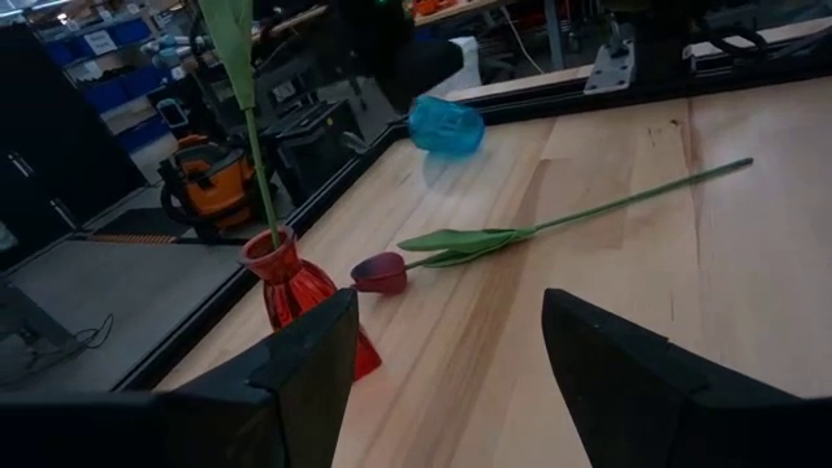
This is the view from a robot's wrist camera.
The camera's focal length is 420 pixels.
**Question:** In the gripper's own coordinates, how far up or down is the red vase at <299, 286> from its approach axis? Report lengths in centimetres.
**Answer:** down by 6.1 cm

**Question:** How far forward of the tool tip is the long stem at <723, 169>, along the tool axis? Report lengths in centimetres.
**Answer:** 24.0 cm

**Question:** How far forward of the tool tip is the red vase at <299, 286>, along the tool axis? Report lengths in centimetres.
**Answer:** 13.5 cm

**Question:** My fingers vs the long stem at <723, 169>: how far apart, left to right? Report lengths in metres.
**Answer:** right by 0.235 m

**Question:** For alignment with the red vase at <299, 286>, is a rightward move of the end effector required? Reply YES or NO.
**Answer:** NO

